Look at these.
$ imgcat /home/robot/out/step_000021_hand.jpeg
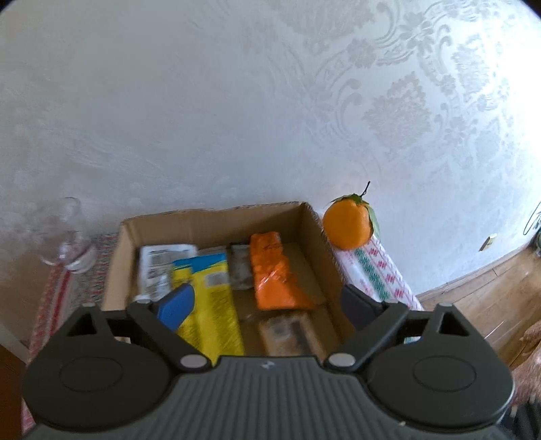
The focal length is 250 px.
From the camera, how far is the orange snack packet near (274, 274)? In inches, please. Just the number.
10.8
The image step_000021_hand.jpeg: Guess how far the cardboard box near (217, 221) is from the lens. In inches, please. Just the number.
12.8
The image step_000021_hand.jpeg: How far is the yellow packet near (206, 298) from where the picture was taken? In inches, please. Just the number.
10.3
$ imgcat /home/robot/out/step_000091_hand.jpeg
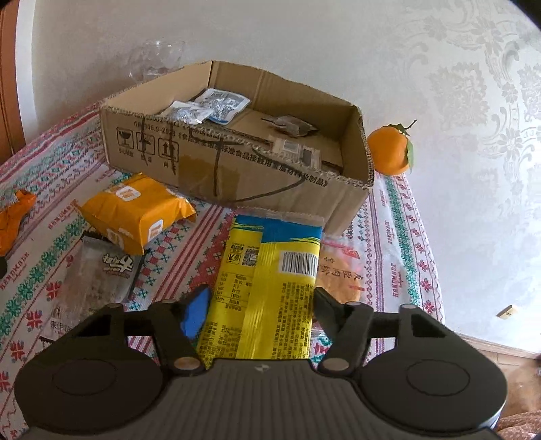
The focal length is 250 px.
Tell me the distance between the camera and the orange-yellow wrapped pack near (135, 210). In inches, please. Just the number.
5.9
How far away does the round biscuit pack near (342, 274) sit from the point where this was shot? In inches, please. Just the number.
7.0
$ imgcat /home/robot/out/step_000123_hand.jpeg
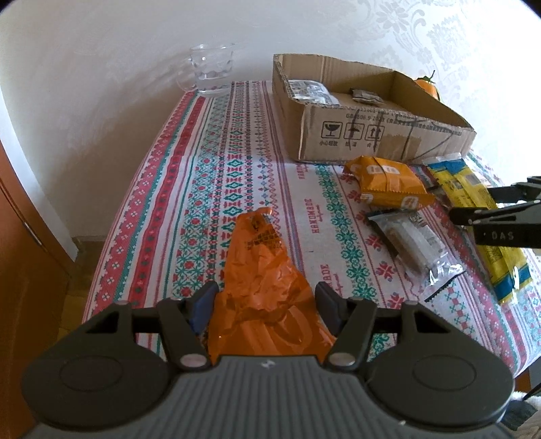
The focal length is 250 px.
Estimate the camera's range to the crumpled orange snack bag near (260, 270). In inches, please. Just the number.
5.6
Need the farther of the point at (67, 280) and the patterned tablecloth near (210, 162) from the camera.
point at (67, 280)
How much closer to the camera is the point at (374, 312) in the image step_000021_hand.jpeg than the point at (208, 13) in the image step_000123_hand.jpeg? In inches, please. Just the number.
9.4
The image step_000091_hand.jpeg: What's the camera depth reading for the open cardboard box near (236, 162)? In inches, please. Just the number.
7.2
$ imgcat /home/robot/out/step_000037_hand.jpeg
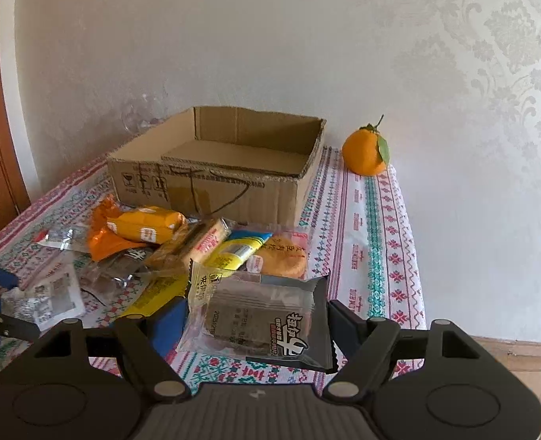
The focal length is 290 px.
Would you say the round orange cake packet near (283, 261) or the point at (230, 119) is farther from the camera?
point at (230, 119)
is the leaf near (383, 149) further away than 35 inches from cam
No
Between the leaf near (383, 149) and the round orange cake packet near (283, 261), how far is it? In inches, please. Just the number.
11.7
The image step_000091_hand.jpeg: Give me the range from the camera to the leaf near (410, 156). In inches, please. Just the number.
13.3
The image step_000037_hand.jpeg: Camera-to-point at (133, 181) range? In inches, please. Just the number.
13.2
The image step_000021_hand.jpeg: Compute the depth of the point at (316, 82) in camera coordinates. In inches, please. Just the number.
11.6
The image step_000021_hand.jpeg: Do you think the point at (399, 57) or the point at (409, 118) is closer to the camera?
point at (399, 57)
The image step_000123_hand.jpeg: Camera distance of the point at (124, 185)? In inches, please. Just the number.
24.0
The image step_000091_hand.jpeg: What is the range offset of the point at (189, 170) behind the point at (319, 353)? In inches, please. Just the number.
1.7
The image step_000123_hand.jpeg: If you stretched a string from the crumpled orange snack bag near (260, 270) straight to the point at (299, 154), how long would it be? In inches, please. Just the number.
5.9
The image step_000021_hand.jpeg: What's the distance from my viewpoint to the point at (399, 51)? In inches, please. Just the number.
10.7
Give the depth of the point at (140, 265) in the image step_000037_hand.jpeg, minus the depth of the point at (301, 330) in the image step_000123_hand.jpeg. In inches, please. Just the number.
5.6
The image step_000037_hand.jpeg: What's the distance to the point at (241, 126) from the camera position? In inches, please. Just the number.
20.6
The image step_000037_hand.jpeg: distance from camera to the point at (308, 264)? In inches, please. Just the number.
11.8
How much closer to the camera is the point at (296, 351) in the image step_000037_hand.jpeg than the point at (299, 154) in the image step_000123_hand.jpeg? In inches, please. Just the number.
5.4
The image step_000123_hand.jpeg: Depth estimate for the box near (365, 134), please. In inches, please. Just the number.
9.2
